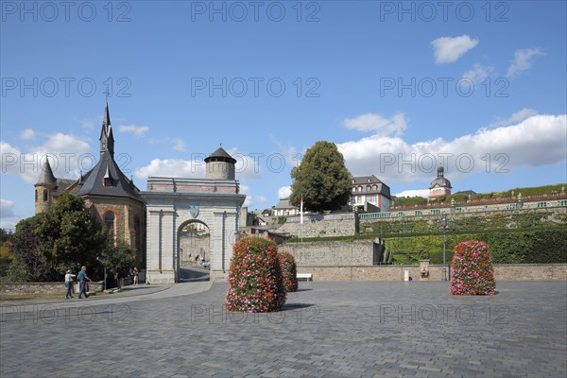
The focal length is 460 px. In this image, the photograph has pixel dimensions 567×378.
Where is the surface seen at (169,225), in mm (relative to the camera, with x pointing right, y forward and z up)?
(-9798, 39188, -3131)

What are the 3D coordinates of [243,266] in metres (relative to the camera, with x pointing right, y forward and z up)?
(-1.27, 14.37, -2.43)

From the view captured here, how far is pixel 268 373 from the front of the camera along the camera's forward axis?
22.7 ft

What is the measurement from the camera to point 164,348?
29.1ft

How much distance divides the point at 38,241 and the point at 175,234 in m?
10.6

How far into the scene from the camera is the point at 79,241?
33.1 m

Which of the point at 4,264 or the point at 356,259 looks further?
the point at 4,264

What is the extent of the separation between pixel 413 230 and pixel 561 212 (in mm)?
15387

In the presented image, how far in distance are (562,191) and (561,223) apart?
464 inches

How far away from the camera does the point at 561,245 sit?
36000 millimetres

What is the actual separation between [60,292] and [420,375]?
25543 mm

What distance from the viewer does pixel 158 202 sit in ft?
128

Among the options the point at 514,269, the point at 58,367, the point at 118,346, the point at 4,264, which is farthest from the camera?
the point at 4,264

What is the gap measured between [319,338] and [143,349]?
358 centimetres

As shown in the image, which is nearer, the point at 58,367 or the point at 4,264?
the point at 58,367

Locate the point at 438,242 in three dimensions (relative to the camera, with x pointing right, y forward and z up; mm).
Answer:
(15055, 44375, -5202)

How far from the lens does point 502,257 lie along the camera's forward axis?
39.1 meters

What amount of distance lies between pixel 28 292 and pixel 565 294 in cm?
2731

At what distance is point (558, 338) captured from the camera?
29.9 ft

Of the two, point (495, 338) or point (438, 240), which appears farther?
point (438, 240)

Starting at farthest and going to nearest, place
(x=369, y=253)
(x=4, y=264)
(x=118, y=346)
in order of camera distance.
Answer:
(x=4, y=264) → (x=369, y=253) → (x=118, y=346)

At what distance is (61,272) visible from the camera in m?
32.2

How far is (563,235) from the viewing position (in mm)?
36062
